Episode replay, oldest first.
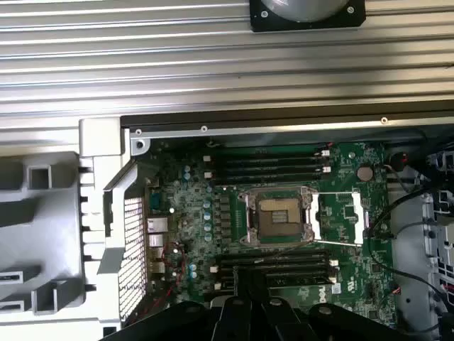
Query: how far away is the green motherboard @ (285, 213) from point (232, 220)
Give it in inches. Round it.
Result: 3 in
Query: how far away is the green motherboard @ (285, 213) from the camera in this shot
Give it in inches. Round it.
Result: 14 in
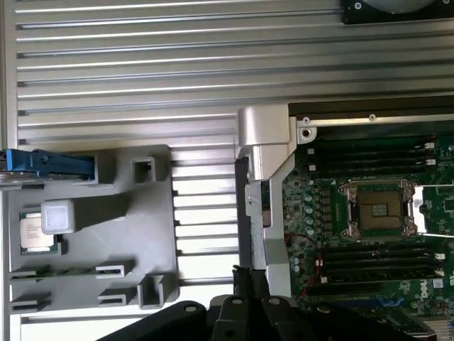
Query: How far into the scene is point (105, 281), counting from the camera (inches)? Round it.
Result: 14 in
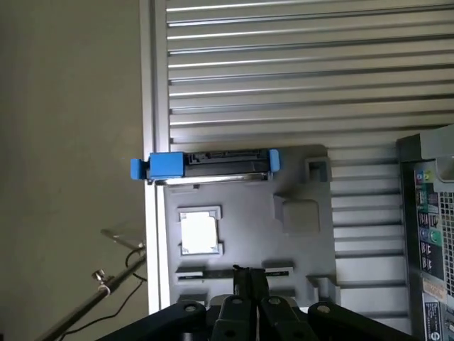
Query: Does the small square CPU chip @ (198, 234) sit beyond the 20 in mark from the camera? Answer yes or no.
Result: No
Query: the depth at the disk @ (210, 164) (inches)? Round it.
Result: 9 in
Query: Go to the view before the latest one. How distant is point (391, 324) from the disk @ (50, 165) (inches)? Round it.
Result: 15 in
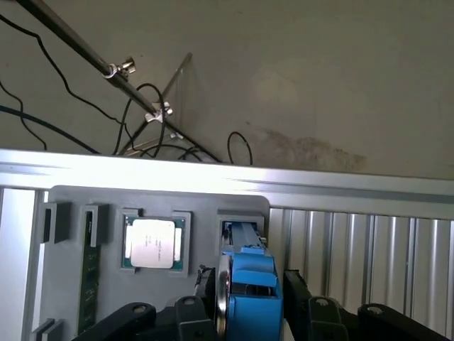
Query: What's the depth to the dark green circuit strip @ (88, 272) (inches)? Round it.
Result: 10 in
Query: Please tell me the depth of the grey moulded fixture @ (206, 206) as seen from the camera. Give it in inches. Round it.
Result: 10 in
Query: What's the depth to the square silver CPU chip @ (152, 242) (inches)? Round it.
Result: 10 in
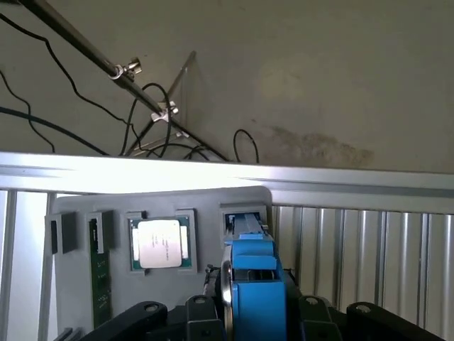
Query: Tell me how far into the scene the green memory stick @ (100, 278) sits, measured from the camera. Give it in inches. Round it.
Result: 10 in
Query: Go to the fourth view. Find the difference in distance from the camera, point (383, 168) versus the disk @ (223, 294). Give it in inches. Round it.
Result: 39 in
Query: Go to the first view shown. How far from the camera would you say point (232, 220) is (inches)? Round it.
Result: 14 in
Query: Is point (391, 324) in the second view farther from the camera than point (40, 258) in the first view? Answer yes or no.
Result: No
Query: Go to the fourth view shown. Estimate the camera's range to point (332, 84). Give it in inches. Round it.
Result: 44 in
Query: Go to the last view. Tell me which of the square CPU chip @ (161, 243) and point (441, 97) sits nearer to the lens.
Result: The square CPU chip @ (161, 243)
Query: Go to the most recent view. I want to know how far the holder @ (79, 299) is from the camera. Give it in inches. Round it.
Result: 10 in
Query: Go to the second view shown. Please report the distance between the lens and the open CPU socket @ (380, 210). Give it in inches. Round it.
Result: 14 in
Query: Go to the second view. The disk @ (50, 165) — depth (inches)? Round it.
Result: 10 in
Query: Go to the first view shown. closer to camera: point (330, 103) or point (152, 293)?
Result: Point (152, 293)
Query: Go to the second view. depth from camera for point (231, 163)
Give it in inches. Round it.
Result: 15 in
